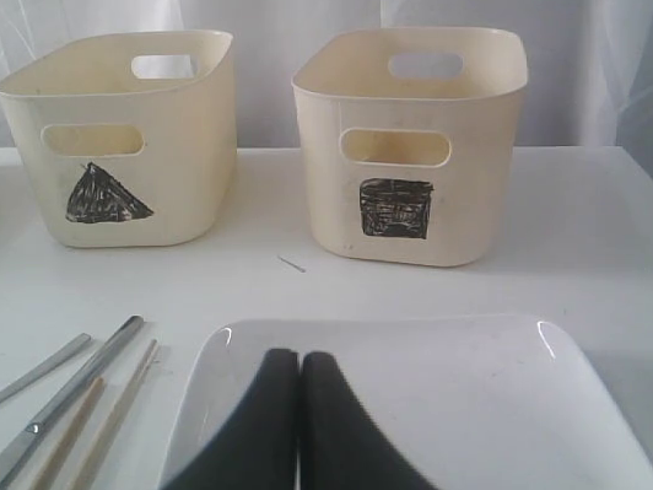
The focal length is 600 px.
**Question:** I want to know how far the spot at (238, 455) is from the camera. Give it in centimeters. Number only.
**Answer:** 7.8

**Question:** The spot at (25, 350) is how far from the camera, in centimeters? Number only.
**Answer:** 43.8

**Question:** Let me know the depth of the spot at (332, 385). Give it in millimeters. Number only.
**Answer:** 102

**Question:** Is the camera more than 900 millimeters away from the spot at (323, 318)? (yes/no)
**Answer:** No.

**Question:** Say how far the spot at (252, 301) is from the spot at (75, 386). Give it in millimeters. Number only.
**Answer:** 145

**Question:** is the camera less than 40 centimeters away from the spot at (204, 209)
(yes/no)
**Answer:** No.

